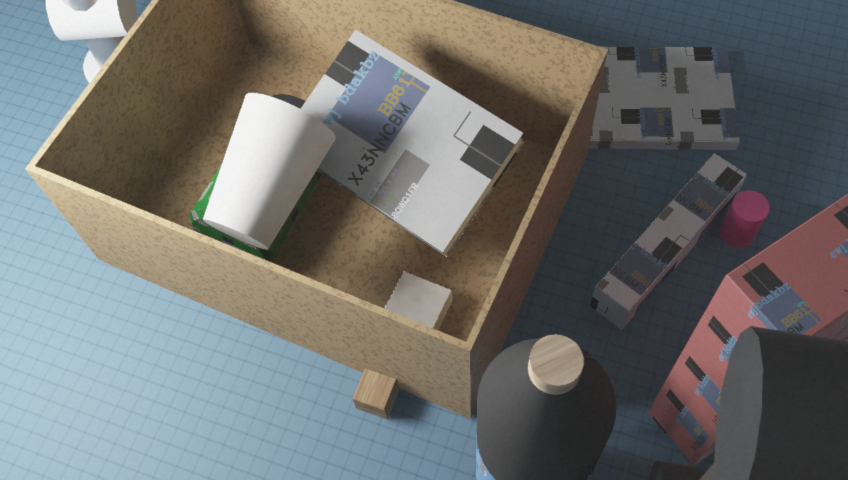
Range to the book located at (409, 142)? No need to be exact. Reply in plain English.
Looks like 81 cm.

How far back from the lens is pixel (497, 315)? No need to be exact. Reply in plain English.
It's 74 cm away.

From this vantage point, how far off is pixel (226, 462)? No need to be exact. Reply in plain English.
81 cm from the camera.

